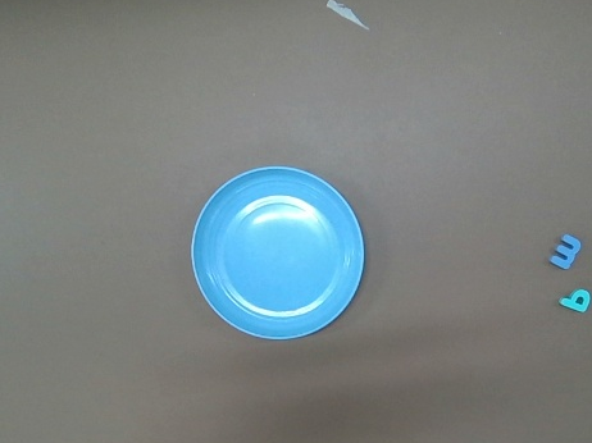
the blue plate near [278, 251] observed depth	58.6 centimetres
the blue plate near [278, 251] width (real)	19.8 centimetres
